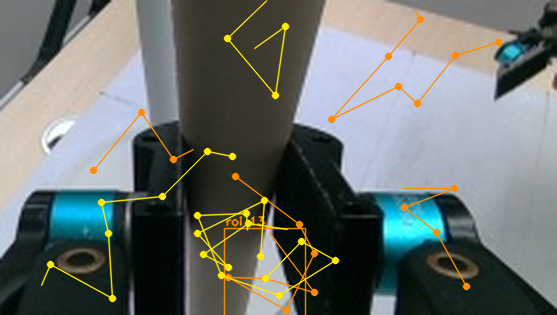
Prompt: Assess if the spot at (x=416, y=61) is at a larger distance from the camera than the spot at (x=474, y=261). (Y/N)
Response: Y

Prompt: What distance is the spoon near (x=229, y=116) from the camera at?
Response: About 8.7 cm.

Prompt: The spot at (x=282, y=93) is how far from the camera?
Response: It's 8.6 cm away.

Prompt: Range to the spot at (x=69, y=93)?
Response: 54.8 cm.

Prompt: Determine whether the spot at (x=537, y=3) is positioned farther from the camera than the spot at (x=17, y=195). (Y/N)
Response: Y

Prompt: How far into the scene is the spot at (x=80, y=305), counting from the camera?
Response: Its depth is about 5.9 cm.

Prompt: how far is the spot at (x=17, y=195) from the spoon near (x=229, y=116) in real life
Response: Estimated: 41.8 cm.

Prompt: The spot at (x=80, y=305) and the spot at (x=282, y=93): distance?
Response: My estimate is 4.3 cm.

